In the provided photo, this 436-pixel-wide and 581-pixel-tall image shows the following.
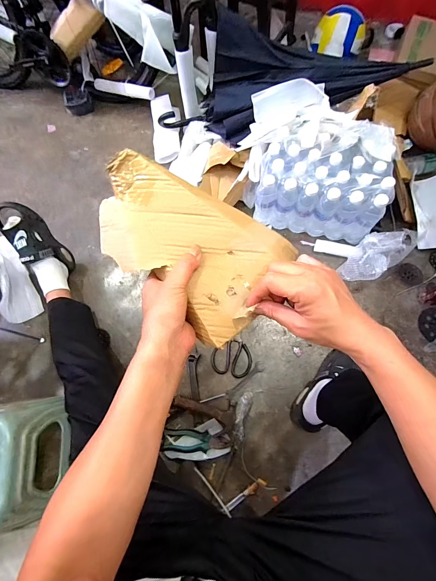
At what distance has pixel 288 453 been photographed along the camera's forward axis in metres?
0.767

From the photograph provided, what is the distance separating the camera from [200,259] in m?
0.359

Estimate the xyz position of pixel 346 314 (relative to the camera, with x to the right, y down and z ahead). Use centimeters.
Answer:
(13.3, 2.5, 29.0)

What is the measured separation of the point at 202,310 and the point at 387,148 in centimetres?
79.2

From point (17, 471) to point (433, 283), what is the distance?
3.998 feet

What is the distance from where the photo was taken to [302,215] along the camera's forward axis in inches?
34.23

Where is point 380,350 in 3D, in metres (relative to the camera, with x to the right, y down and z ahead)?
(0.165, 0.061, 0.284)

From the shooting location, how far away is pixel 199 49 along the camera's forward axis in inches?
47.72

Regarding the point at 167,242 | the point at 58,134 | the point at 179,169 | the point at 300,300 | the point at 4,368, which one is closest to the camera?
the point at 300,300

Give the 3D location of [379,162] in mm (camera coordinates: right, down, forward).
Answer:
(457, -364, 794)

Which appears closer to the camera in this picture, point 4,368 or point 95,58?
point 4,368

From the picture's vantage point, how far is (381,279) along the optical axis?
913 mm

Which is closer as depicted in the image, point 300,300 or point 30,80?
point 300,300

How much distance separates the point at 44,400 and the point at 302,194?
902mm

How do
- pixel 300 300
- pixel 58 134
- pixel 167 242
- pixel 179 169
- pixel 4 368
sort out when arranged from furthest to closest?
pixel 58 134
pixel 179 169
pixel 4 368
pixel 167 242
pixel 300 300

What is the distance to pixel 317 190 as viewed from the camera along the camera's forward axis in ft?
2.549

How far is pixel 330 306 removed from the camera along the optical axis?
0.943ft

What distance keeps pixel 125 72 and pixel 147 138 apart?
0.283 m

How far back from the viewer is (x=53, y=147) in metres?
1.148

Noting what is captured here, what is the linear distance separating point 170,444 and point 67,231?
2.759ft

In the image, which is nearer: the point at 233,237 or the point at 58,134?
the point at 233,237

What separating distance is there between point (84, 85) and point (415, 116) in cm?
129.3

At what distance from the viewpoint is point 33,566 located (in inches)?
9.60
